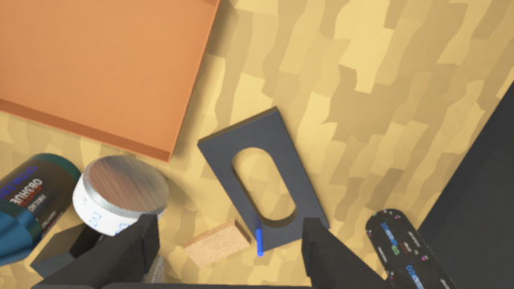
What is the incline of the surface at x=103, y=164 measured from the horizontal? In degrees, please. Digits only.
90
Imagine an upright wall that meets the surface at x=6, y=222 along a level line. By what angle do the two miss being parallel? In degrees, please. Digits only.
36
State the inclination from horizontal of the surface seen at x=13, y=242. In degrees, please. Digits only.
54
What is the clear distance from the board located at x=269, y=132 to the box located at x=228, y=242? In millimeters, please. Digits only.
9
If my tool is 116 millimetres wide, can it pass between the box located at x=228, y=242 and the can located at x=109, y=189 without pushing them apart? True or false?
false
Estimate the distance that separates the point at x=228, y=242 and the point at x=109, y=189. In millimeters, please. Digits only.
163
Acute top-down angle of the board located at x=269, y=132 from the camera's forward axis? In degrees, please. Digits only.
21
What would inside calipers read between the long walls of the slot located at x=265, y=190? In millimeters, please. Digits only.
46
